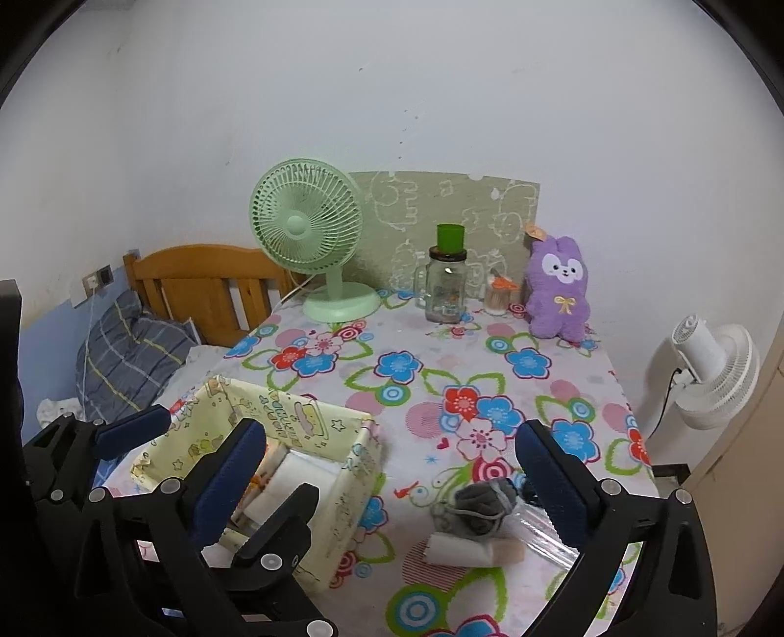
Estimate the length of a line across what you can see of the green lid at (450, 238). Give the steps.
True span ≈ 5.6 cm
Edges: (450, 223), (450, 254)
Span in pixels = 254 - 223 = 31 px
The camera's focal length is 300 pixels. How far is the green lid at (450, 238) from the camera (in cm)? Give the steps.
Distance = focal length · true span / span in pixels = 300 · 5.6 / 31 = 54.2 cm
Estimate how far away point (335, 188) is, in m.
0.44
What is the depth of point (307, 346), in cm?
53.6
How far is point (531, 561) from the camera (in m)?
0.20
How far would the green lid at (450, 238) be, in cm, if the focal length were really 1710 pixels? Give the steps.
Distance = focal length · true span / span in pixels = 1710 · 5.6 / 31 = 308.9 cm
